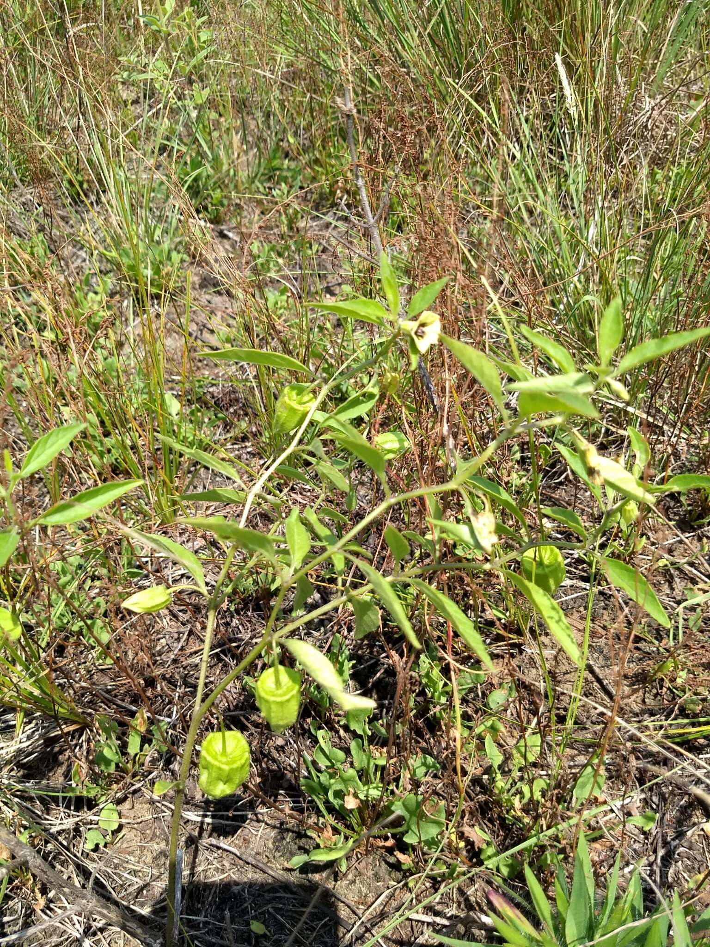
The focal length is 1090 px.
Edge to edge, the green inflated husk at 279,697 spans 0.019 m.
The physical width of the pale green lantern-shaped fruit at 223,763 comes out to 0.023 m.
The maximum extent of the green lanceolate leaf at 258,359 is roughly 0.051 m.
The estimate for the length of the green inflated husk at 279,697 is 0.028 m.
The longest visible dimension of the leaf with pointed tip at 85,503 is 0.050 m.
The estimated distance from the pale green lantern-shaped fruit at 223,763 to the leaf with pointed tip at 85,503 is 0.134 m.
